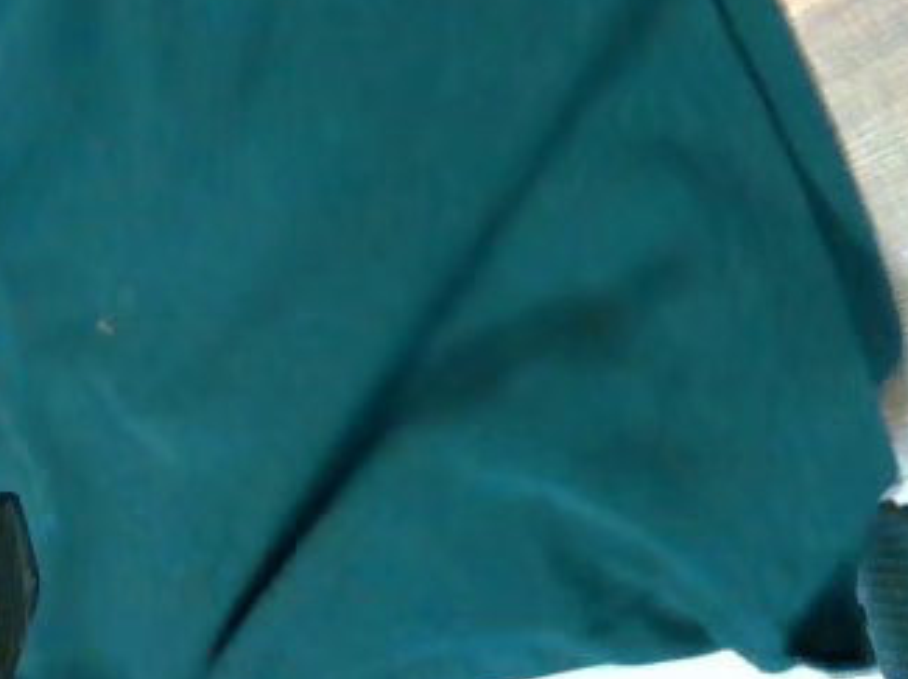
Question: What's the left-right separation from the fingertips to the T-shirt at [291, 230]?
A) right: 61 millimetres
B) left: 61 millimetres
Answer: B

Question: How much more must the gripper move forward for its fingers to be level with the T-shirt?
A) 62 millimetres
B) 113 millimetres
C) 207 millimetres
Answer: C

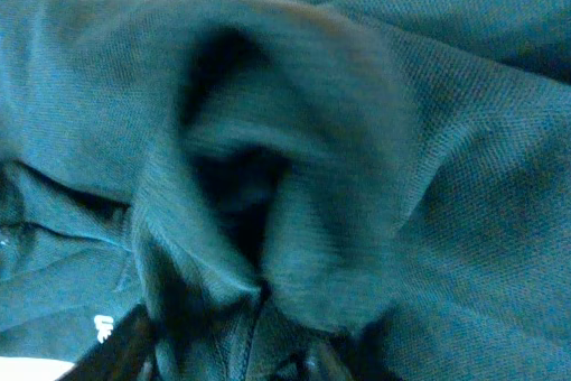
Question: What's the left-right separation from the fingertips to the black fabric at [287, 164]?
Answer: right: 13 millimetres

Question: How much more must the gripper move forward for its fingers to be level with the black fabric at [287, 164]?
Answer: 11 millimetres

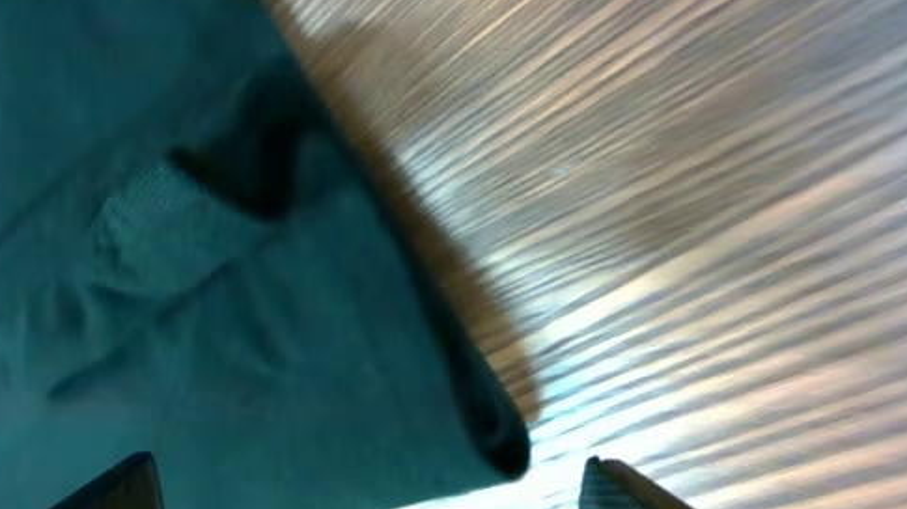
Question: What's the left-right separation from the fingertips to the black fabric at [111, 280]?
A) left: 75 millimetres
B) right: 75 millimetres
Answer: A

Question: How much more must the gripper move forward for its fingers to be level with the black fabric at [111, 280]?
A) 159 millimetres
B) 18 millimetres
C) 37 millimetres
D) 76 millimetres
Answer: D

